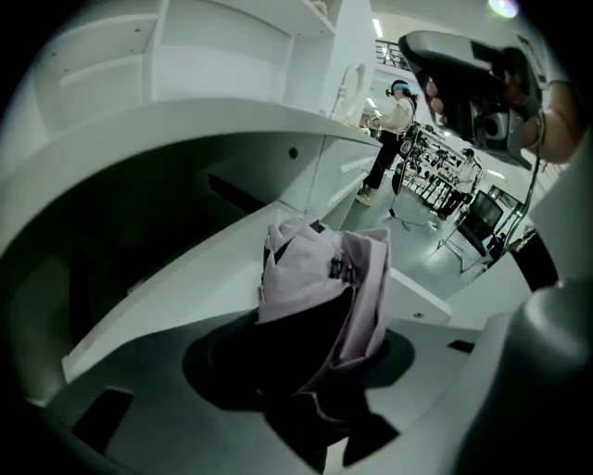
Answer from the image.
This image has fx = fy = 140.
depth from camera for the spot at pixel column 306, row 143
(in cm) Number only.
16.3

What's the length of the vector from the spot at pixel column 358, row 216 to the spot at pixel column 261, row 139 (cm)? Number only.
150.5

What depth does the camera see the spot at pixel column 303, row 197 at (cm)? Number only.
20.9

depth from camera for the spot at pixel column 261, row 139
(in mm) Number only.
190

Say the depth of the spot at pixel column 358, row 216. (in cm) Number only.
149.3

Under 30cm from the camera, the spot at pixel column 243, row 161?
Yes

